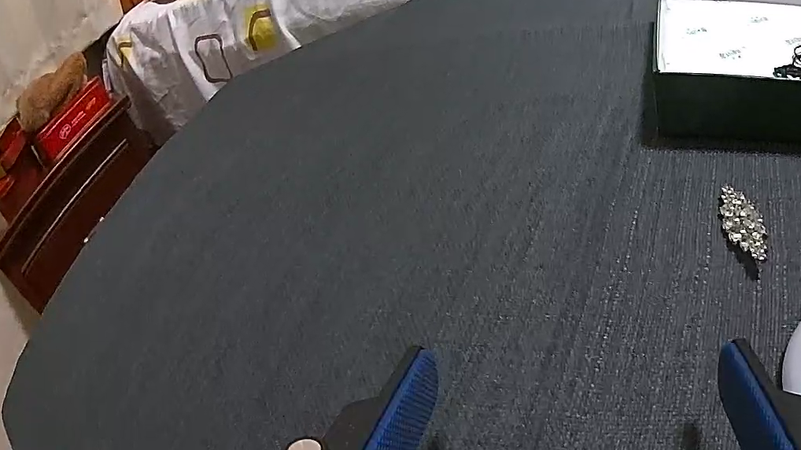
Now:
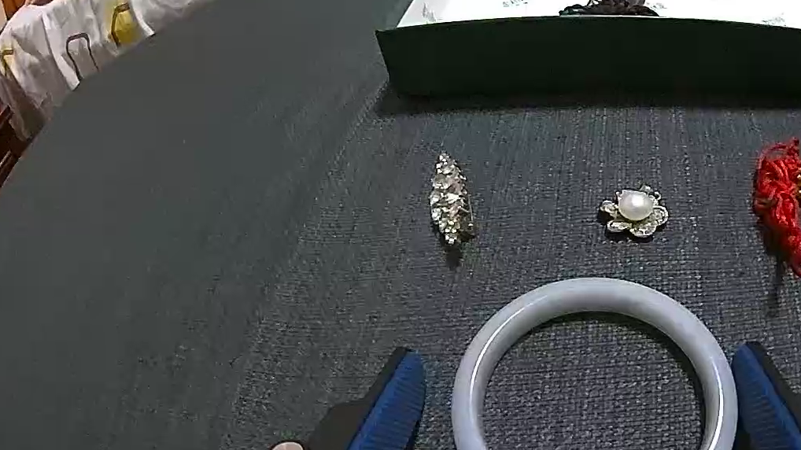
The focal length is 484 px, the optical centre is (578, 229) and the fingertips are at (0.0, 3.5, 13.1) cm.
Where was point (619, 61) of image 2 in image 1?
out of view
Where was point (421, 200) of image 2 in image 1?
[710, 224]
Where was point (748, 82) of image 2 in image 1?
out of view
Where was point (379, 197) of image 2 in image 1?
[670, 219]
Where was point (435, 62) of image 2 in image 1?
[705, 108]
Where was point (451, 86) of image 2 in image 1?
[713, 129]
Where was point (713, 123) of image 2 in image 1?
out of view
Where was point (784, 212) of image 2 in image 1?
out of view
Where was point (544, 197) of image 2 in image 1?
out of view
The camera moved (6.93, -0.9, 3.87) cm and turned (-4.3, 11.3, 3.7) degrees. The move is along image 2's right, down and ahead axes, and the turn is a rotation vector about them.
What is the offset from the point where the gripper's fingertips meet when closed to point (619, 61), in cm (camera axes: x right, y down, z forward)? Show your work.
In image 1: out of view, so can't triangulate
Estimated depth ≈ 18.4 cm
Right of the camera ≈ 1.6 cm
Down from the camera ≈ -6.7 cm
Offset = (right, down, depth) - fingertips = (1.6, -6.7, 18.4) - (0.0, 3.5, 13.1) = (1.6, -10.2, 5.3) cm
Would the fingertips close on that exact spot? no
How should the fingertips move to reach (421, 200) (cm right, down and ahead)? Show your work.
In image 1: (710, 224)
Lens distortion: small
Corrected for the turn = (710, 224) rotated by (4.3, -11.3, -3.7) degrees = (610, 183)
Disparity in x = 610 - 421 = 189 px
Pixels from centre = 610 - 578 = 32 px
Depth = (focal length · move right - pixels from centre · move ahead) / disparity = (484 · 6.93 - 32 · 3.87) / 189 = (3354.12 - 123.84) / 189 = 3230.28 / 189 = 17.1 cm
Right of the camera ≈ -5.8 cm
Down from the camera ≈ -1.0 cm
Offset = (right, down, depth) - fingertips = (-5.8, -1.0, 17.1) - (0.0, 3.5, 13.1) = (-5.8, -4.5, 4.0) cm
Would the fingertips close on that exact spot? no
